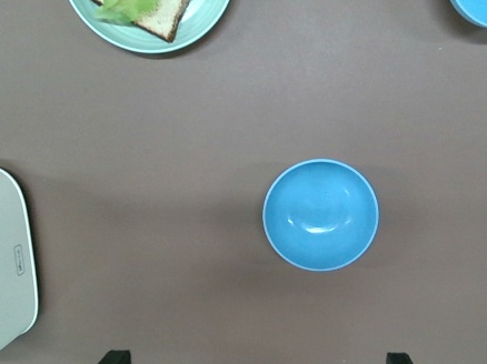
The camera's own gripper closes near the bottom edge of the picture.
Is the robot's tool lined up with the blue bowl at [320, 211], allowing 21 millimeters of error? Reply YES or NO.
Answer: NO
how far in front of the tool tip is the blue bowl at [320, 211], along the approach
Report lengths in mm.
Answer: 389 millimeters forward.
